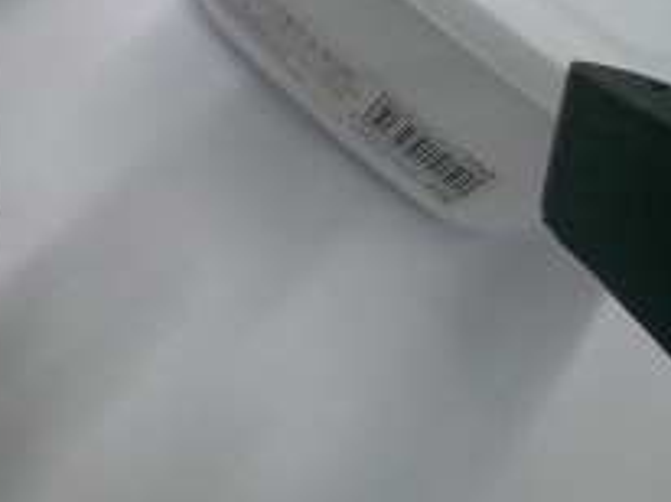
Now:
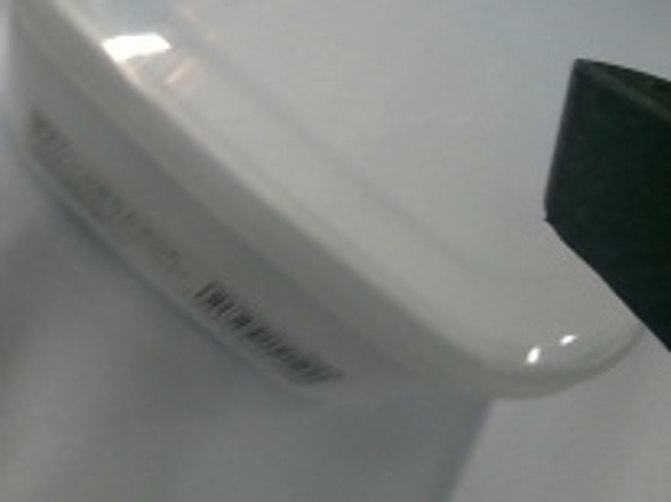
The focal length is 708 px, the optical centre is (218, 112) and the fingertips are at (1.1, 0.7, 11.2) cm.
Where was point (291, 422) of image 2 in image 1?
[440, 255]
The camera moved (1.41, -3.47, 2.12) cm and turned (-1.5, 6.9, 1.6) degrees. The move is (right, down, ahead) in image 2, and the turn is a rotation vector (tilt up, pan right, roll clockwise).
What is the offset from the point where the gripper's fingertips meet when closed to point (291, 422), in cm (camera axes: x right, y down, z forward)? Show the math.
In image 1: (440, 255)
Lens distortion: small
Without the rotation = (440, 255) rotated by (1.5, -6.9, -1.6) degrees = (352, 227)
Shift in y = 227 - 422 = -195 px
Pixels from centre = 227 - 112 = 115 px
Depth = (focal length × move down - pixels from centre × move ahead) / shift = (708 × (-3.47) - 115 × 2.12) / (-195) = (-2456.76 - 243.8) / (-195) = -2700.56 / (-195) = 13.8 cm
Right of the camera = (x - centre x) × depth / focal length = (291 - 218) × 13.8 / 708 = 1.4 cm
Down from the camera = (y - centre y) × depth / focal length = (422 - 112) × 13.8 / 708 = 6.0 cm
Offset = (right, down, depth) - fingertips = (1.4, 6.0, 13.8) - (1.1, 0.7, 11.2) = (0.3, 5.3, 2.6) cm
Would the fingertips close on that exact spot? no
